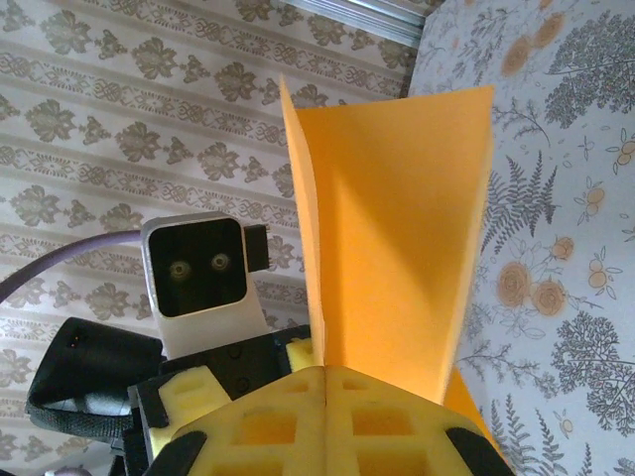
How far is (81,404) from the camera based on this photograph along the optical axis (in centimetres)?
20.8

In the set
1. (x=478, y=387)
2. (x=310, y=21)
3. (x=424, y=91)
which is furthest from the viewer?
(x=310, y=21)

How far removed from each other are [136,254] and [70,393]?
474mm

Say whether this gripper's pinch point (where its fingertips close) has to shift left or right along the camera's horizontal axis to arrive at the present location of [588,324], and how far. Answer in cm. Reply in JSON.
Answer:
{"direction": "right", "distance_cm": 18.3}

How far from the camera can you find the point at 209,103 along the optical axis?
672mm

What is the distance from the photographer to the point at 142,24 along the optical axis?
2.084ft

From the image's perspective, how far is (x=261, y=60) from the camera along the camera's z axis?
0.680 meters

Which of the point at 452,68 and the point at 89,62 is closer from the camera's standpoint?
the point at 452,68

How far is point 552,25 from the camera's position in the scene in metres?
0.357

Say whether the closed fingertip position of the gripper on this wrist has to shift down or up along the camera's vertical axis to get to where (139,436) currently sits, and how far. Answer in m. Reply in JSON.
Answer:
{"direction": "down", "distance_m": 0.046}

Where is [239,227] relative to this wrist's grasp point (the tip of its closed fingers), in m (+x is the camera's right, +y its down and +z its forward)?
(-0.039, -0.040, 0.089)

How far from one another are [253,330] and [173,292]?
4.4 cm

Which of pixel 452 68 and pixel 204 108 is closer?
pixel 452 68

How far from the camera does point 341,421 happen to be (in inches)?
2.56

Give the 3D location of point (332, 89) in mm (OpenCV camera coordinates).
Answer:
(23, -272, 712)

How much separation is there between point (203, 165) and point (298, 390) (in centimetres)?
65.5

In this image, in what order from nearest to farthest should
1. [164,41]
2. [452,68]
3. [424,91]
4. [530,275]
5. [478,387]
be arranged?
[530,275], [478,387], [452,68], [424,91], [164,41]

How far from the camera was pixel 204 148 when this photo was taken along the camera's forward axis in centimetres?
67.8

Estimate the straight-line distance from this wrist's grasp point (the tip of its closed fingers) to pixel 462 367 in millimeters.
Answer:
334

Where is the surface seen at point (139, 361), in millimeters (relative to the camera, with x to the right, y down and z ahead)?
(-105, 72, 224)

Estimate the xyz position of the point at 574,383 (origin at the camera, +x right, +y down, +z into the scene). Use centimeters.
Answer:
(17.6, 10.1, 26.4)

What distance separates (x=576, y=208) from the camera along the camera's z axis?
291 millimetres

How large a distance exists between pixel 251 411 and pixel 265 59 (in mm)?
708

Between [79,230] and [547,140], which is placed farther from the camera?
[79,230]

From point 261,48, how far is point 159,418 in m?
0.682

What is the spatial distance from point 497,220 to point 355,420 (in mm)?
354

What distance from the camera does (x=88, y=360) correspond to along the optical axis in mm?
212
